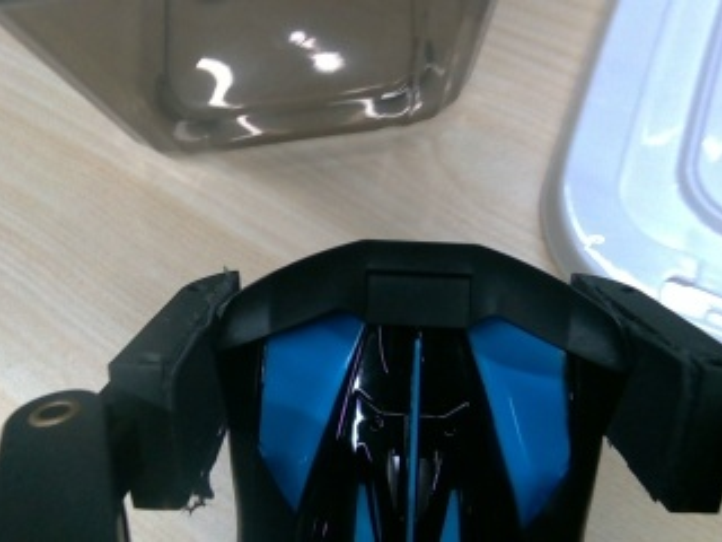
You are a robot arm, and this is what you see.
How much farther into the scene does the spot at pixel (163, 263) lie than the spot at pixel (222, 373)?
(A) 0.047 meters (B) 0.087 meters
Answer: (B)
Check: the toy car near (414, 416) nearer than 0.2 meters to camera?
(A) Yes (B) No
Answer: (A)
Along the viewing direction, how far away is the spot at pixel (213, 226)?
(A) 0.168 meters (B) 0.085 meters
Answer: (A)
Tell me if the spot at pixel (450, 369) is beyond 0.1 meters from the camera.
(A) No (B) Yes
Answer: (A)
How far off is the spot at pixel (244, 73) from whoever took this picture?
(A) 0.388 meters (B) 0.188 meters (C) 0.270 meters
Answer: (B)
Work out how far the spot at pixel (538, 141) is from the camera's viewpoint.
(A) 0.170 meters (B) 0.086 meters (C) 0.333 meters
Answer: (A)
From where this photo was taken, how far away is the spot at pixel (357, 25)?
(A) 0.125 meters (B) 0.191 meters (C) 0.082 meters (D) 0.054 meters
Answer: (B)
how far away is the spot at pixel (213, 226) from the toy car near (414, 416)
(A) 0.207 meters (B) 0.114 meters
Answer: (B)
